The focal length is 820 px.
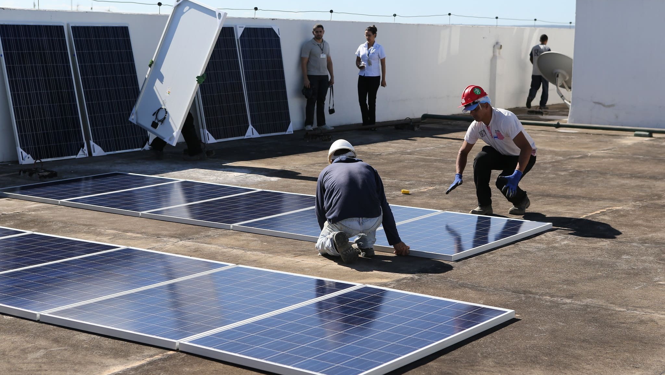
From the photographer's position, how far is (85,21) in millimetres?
14109

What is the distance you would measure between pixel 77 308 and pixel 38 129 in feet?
26.8

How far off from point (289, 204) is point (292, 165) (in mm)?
3430

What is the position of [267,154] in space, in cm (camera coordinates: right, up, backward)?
(-112, 57, -1416)

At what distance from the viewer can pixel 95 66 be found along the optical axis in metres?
14.0

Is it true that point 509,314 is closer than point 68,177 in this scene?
Yes

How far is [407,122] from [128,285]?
12.2 m

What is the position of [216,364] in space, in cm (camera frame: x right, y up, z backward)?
(-68, -104, -485)

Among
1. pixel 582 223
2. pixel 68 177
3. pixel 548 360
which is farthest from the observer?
pixel 68 177

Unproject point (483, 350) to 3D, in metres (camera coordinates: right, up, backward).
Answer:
(0.93, -1.00, -5.06)

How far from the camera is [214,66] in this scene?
15555 millimetres

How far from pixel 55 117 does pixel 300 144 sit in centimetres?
442

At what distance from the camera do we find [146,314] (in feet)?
18.5

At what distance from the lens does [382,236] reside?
8.01 metres

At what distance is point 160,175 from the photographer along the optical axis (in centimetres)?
1198

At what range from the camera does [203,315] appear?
559cm

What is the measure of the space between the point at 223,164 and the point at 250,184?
1.90 metres

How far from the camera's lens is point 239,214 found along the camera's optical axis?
9.03 m

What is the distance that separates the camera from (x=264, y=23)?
16.8 m

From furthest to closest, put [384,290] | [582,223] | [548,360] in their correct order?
[582,223] → [384,290] → [548,360]

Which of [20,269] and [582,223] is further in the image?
[582,223]

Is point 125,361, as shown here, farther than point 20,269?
No

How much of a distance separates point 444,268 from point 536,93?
17439mm
